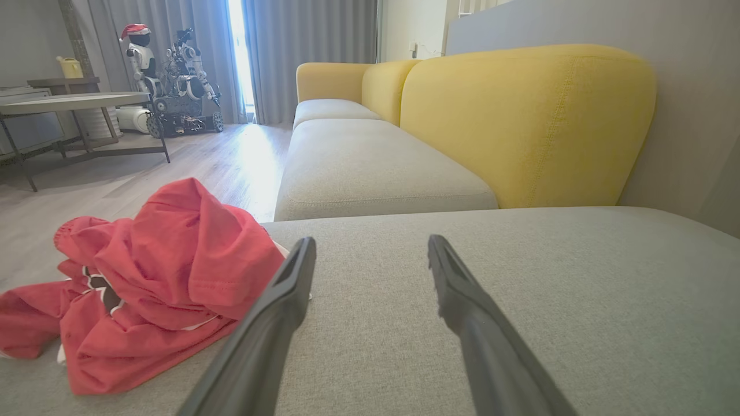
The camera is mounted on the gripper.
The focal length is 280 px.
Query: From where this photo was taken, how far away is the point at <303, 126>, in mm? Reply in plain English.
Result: The camera is separated from the point at <303, 126> by 1395 millimetres.
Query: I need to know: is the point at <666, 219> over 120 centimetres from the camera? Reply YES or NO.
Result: NO
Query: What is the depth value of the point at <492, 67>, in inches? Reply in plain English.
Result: The range from the camera to the point at <492, 67> is 32 inches.
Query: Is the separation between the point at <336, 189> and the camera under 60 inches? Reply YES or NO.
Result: YES
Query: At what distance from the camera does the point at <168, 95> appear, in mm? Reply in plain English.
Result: The z-distance from the camera to the point at <168, 95> is 2823 millimetres.
